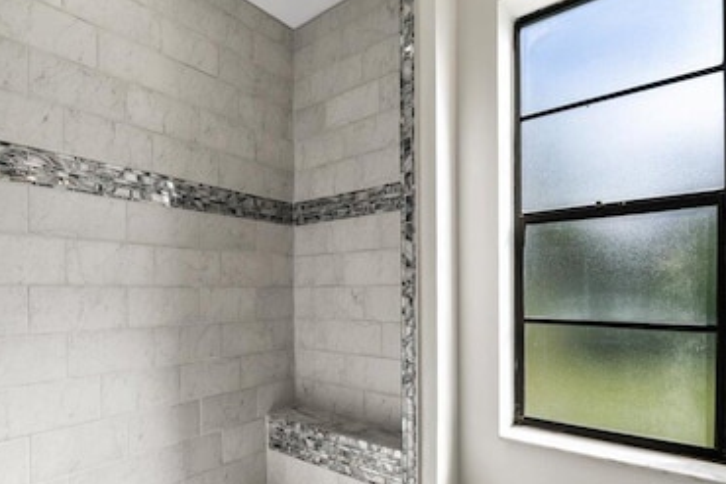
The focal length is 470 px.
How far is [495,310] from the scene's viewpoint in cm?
190

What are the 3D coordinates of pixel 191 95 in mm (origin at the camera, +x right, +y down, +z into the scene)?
(-811, -669, 2155)

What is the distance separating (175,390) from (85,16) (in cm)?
155

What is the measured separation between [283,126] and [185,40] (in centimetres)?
67

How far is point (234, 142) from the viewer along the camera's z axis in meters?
2.34

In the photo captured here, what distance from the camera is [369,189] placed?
2393mm

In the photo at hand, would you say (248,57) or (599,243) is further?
(248,57)

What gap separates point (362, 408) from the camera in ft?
7.49

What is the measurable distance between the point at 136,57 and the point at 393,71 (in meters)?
1.18

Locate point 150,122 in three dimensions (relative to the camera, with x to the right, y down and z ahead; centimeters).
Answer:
(-92, -50, 196)

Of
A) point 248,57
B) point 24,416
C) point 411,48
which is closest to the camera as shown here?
point 24,416

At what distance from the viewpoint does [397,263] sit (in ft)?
7.41

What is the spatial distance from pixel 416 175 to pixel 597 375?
3.28ft

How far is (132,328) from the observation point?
177 cm

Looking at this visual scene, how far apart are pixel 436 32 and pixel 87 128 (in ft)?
4.62

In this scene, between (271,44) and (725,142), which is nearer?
(725,142)

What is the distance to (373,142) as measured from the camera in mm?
2415

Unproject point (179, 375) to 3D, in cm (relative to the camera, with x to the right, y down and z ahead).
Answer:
(-82, 60, 193)

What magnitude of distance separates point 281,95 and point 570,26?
1399 mm

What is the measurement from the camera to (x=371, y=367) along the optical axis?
89.7 inches

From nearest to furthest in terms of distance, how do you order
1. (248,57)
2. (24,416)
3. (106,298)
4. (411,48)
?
(24,416) → (106,298) → (411,48) → (248,57)

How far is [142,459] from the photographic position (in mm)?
1745

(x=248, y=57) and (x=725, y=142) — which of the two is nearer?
(x=725, y=142)
